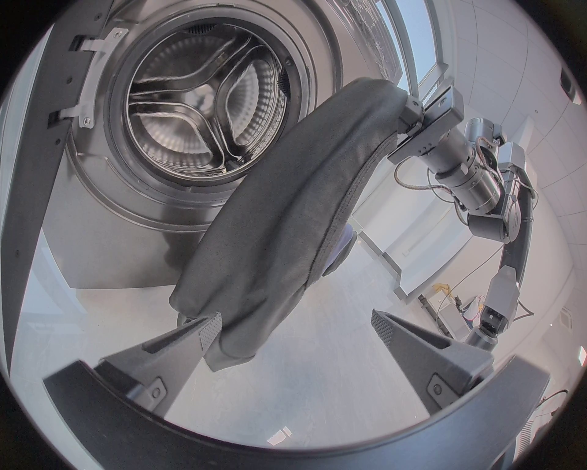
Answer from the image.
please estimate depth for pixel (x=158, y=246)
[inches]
10.9 in

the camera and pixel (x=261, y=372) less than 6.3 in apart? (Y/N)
N

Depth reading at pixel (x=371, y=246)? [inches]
91.6 in

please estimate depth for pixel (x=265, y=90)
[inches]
15.5 in

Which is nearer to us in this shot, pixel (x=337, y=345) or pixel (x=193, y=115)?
pixel (x=193, y=115)

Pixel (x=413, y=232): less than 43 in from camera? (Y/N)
N

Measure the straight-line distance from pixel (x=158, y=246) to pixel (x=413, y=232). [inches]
109.4 in

